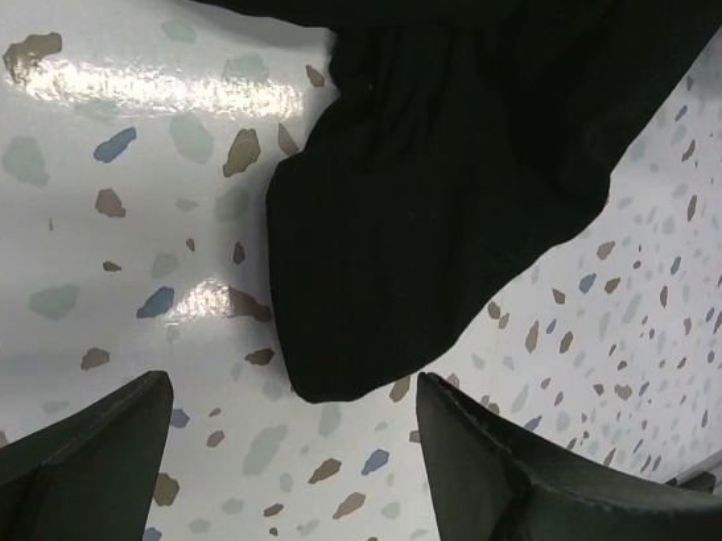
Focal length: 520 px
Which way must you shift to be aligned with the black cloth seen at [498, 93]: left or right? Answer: right
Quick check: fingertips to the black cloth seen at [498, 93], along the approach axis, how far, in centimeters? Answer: 14.2
